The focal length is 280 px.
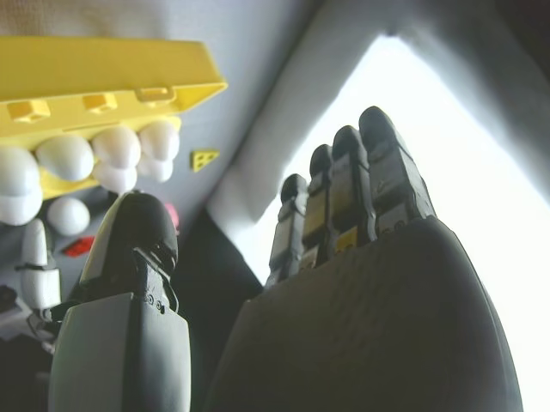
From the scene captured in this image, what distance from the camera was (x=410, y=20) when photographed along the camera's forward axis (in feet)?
0.797

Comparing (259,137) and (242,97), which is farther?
(259,137)

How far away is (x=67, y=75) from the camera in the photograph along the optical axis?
15.0 cm

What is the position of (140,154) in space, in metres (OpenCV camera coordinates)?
(-0.144, -0.057, 0.267)

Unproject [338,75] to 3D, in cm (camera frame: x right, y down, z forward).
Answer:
(5.5, -16.4, 33.0)

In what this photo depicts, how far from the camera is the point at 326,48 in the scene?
32.4 cm

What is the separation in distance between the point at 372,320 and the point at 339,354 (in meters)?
0.011

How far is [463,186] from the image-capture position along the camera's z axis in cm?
29.7

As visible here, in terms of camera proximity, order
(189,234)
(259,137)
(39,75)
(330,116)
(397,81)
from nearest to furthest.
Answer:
(39,75), (397,81), (330,116), (259,137), (189,234)

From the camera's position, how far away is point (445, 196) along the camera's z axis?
12.50 inches

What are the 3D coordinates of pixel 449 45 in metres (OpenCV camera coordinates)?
(0.138, -0.148, 0.242)

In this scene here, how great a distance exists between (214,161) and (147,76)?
309mm

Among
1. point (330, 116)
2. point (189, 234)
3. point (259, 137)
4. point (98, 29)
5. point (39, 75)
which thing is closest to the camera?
point (39, 75)

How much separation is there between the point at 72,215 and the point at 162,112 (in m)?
0.177

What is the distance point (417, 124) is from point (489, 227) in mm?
139

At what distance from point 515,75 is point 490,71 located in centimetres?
2.5

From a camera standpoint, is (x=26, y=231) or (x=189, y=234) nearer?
(x=26, y=231)

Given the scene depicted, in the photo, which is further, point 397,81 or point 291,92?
point 291,92

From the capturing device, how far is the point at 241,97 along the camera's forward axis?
0.376 m

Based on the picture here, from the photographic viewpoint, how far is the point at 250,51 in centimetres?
31.2

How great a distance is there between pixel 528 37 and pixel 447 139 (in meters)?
0.119

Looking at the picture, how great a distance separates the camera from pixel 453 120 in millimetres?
264

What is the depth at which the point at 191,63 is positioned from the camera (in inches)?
7.97
